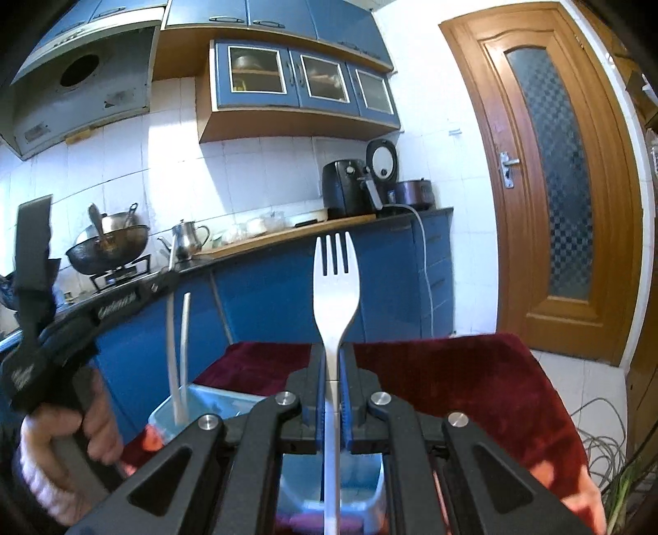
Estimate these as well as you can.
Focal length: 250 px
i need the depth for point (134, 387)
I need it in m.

The camera is 0.462 m from point (134, 387).

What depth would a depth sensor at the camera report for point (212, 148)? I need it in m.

Roughly 0.961 m.

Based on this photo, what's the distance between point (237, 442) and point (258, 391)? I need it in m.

Close to 0.327 m.

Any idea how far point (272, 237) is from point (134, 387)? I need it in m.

~0.558 m

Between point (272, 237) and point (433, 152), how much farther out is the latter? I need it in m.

By about 0.547 m.

